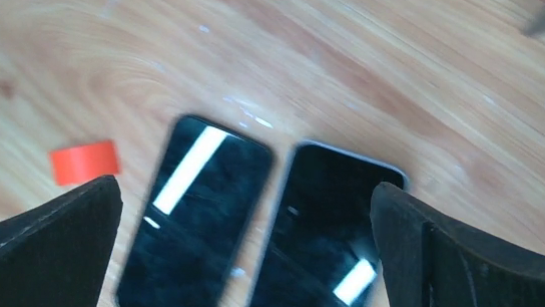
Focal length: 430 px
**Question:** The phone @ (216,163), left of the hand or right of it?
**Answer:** Left, I think.

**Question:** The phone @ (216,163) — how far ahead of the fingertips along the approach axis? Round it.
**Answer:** It's 3 inches.

